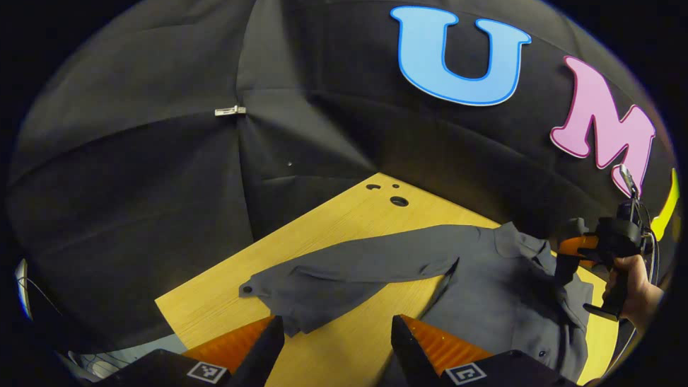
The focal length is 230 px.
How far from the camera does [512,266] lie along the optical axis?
374 millimetres

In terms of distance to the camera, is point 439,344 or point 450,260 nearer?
point 439,344

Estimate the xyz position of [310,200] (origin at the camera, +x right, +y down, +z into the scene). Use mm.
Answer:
(-127, 29, 838)

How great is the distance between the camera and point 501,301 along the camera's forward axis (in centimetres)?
29.3

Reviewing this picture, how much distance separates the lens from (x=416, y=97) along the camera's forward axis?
0.516 metres

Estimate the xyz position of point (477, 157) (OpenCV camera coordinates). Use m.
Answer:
(0.344, -0.116, 0.509)

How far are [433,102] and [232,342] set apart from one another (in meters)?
0.612

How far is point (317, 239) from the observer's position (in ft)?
1.488

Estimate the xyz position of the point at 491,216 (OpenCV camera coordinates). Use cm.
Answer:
(44.8, 6.4, 58.2)

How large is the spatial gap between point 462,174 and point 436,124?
0.566 ft

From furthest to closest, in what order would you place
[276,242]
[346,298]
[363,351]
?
[276,242] → [346,298] → [363,351]

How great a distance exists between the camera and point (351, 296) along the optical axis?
1.047 ft

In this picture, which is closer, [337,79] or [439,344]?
[439,344]

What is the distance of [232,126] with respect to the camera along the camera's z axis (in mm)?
628

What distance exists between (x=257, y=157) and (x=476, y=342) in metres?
0.790

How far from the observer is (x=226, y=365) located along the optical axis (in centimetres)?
6.6

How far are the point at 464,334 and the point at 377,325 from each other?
0.142 meters

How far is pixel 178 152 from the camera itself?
1.731 feet

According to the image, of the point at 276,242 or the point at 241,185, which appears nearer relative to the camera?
the point at 276,242

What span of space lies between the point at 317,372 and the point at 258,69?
83.6 centimetres

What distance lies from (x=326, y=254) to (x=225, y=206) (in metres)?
0.482

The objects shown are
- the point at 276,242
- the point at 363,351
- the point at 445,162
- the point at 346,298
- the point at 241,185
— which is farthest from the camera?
the point at 241,185

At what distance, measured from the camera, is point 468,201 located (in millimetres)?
617
